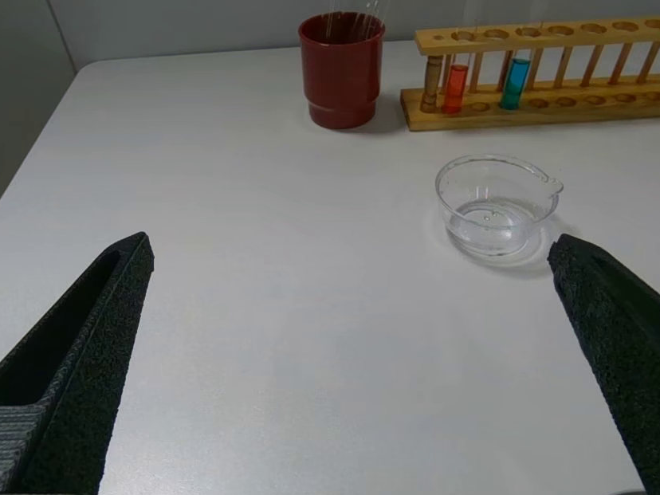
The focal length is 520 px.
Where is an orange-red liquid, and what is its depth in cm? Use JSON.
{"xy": [458, 69], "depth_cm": 49.5}
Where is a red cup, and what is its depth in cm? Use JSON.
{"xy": [334, 95], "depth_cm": 49.9}
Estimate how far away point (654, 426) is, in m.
0.085
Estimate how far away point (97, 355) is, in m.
0.091
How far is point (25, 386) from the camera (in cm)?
7.8
